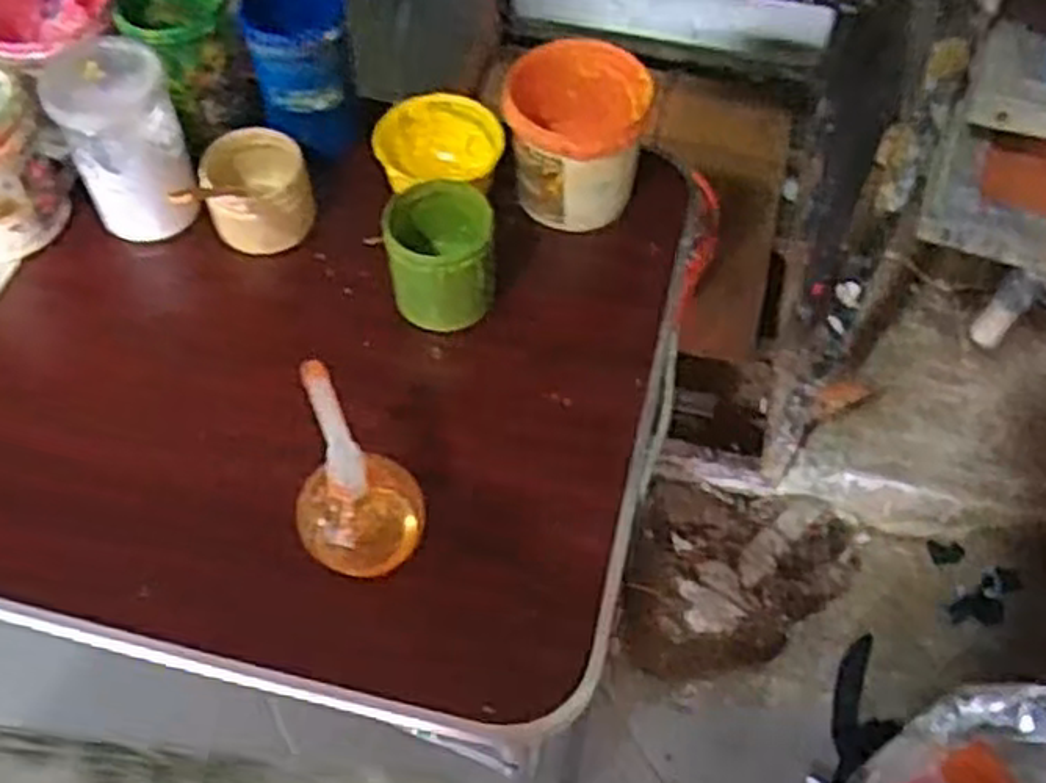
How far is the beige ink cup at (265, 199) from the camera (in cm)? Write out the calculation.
Opposite edges: (255, 126), (255, 255)
True size ≈ 11.7 cm
Size in pixels = 255 − 126 = 129 px
Focal length ≈ 1030 px
Depth = focal length × true size / size in pixels = 1030 × 11.7 / 129 = 93.4 cm
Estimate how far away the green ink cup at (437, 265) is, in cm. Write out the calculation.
Opposite edges: (438, 180), (437, 333)
True size ≈ 12.9 cm
Size in pixels = √((438 − 437)² + (333 − 180)²) = 153 px
Depth = focal length × true size / size in pixels = 1030 × 12.9 / 153 = 86.8 cm
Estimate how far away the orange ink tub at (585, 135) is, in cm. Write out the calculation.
Opposite edges: (576, 38), (576, 233)
True size ≈ 17.4 cm
Size in pixels = 233 − 38 = 195 px
Depth = focal length × true size / size in pixels = 1030 × 17.4 / 195 = 91.9 cm
